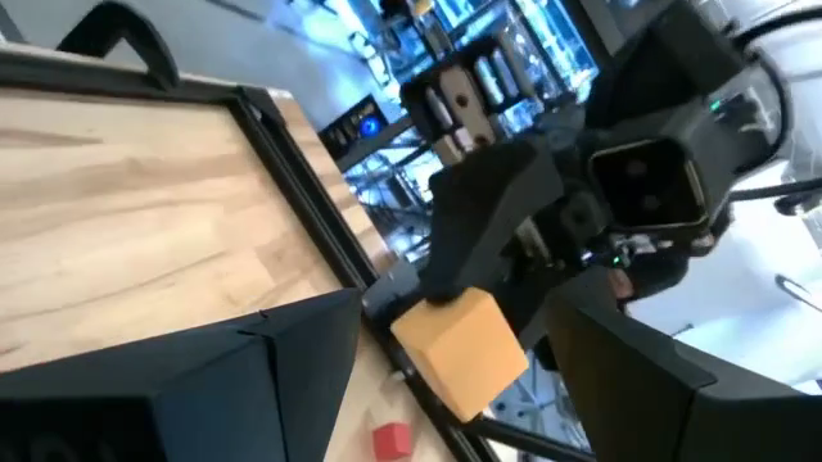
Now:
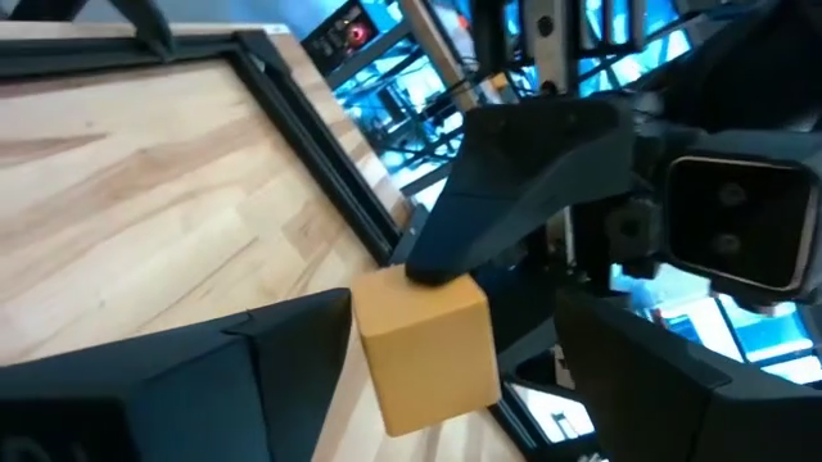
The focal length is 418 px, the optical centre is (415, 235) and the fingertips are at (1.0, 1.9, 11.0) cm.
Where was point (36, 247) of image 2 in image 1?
[16, 212]
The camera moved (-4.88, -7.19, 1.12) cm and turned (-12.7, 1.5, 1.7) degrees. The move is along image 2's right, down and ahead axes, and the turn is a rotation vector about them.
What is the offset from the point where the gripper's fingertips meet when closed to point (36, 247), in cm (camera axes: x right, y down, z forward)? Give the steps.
Match in image 1: (16, 212)
Lens distortion: small
Without the rotation = (16, 212) rotated by (12.7, -1.5, -1.7) degrees = (-22, 127)
Shift in y = 127 - 247 = -120 px
Pixels from centre = 127 - 235 = -108 px
Depth = (focal length * move down - pixels from centre * move ahead) / shift = (418 * (-7.19) - (-108) * 1.12) / (-120) = (-3005.42 - (-120.96)) / (-120) = -2884.46 / (-120) = 24.0 cm
Right of the camera ≈ -22.1 cm
Down from the camera ≈ 0.7 cm
From the fingertips = (right, down, depth) - fingertips = (-22.1, 0.7, 24.0) - (1.0, 1.9, 11.0) = (-23.1, -1.2, 13.0) cm
Between the fingers? no
